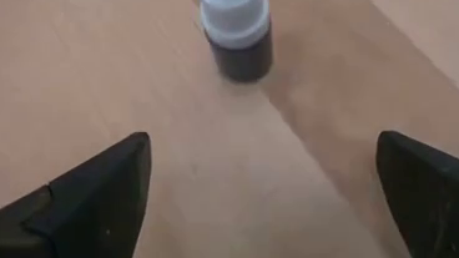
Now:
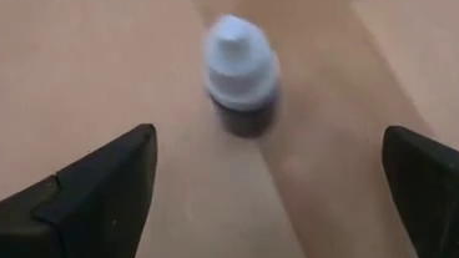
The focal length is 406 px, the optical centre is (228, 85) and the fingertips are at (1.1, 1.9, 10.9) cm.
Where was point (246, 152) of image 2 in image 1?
[249, 95]
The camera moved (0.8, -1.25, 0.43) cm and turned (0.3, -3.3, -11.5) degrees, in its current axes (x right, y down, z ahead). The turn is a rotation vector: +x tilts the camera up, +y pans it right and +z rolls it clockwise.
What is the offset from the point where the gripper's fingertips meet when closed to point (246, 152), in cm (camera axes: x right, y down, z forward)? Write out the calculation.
Same point in image 1: (249, 95)
Lens distortion: small
With the camera's turn undone = (249, 95) rotated by (-0.3, 3.3, 11.5) degrees = (270, 104)
Parallax in y = 104 − 152 = -48 px
Pixels from centre = 104 − 85 = 19 px
Depth = (focal length × move down − pixels from centre × move ahead) ÷ parallax = (406 × (-1.25) − 19 × 0.43) ÷ (-48) = (-507.5 − 8.17) ÷ (-48) = -515.67 ÷ (-48) = 10.7 cm
Right of the camera = (x − centre x) × depth ÷ focal length = (246 − 228) × 10.7 ÷ 406 = 0.5 cm
Down from the camera = (y − centre y) × depth ÷ focal length = (152 − 85) × 10.7 ÷ 406 = 1.8 cm
Offset = (right, down, depth) − fingertips = (0.5, 1.8, 10.7) − (1.1, 1.9, 10.9) = (-0.6, -0.1, -0.2) cm
Between the fingers? yes
